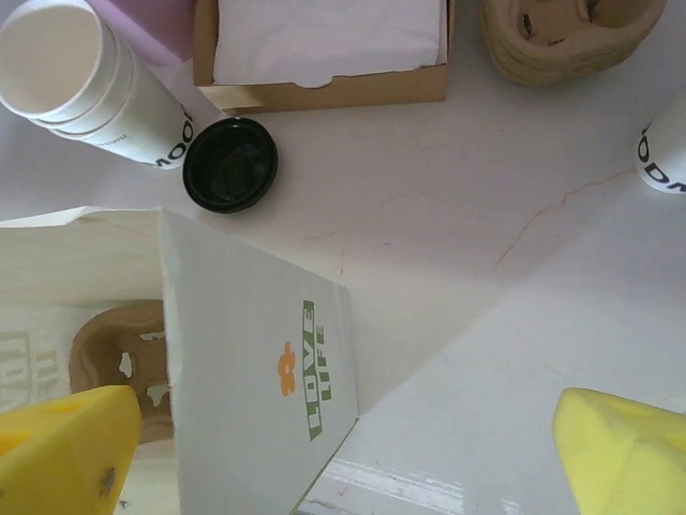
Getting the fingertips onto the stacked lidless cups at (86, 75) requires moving 16.9 cm to the left, 5.6 cm up and 22.5 cm forward.
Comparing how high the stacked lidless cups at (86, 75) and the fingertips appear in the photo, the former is higher.
